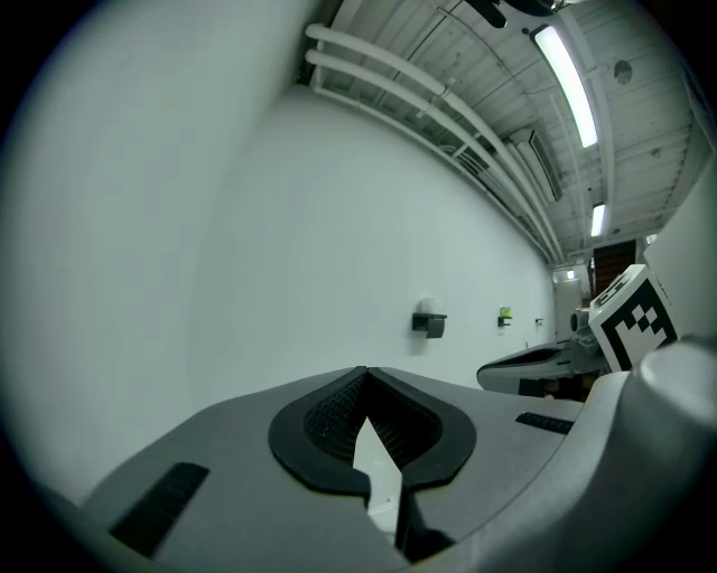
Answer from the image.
Looking through the camera, the spot at <373, 151> is about 953 mm away.
Checking the spot at <286, 225> against the spot at <458, 190>, the farther from the camera turns out to be the spot at <458, 190>.
The image puts the spot at <235, 309> at a depth of 568 mm.
Seen from the camera, the spot at <336, 170> lies at a depth of 823 mm.
